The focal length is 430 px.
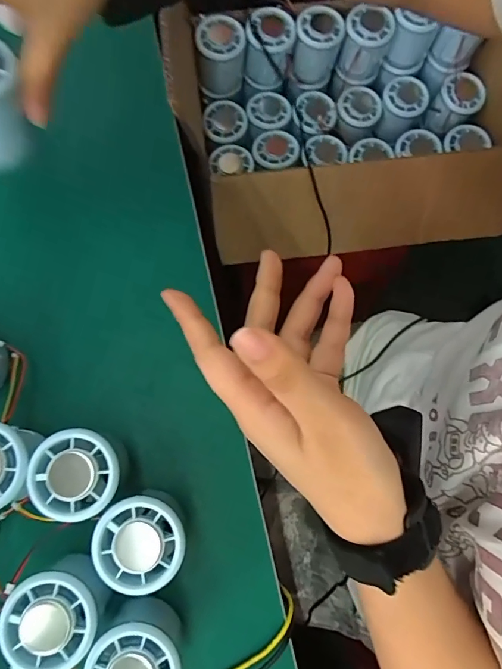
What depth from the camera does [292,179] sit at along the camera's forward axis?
1.586ft

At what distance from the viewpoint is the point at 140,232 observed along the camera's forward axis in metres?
0.438

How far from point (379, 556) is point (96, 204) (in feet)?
1.281

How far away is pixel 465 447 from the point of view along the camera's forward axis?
0.878 ft

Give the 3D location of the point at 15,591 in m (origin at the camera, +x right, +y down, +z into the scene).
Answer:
(-0.143, 0.156, 0.245)

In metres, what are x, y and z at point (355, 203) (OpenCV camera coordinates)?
(0.124, -0.156, 0.531)

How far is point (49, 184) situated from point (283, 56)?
0.316m

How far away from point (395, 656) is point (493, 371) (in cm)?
18.3

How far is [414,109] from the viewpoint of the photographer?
57.3cm

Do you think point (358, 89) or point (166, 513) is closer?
point (166, 513)

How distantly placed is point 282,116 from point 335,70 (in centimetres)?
9.8

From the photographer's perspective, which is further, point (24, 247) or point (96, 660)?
point (24, 247)

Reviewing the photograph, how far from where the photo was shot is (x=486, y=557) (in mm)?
238

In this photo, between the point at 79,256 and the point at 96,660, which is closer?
the point at 96,660

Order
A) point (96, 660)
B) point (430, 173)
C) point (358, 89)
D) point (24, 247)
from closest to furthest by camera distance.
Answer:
point (96, 660)
point (24, 247)
point (430, 173)
point (358, 89)

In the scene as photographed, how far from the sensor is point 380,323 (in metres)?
0.522

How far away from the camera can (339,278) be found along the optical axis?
0.769 feet

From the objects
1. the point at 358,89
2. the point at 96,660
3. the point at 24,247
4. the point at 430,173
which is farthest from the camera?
the point at 358,89

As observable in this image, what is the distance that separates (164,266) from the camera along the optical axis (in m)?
0.446

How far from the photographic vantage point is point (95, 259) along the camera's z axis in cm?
43.0

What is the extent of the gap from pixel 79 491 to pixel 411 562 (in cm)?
19.5

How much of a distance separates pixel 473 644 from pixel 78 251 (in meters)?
0.440

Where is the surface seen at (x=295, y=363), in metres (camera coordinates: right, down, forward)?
(0.018, 0.012, 0.180)
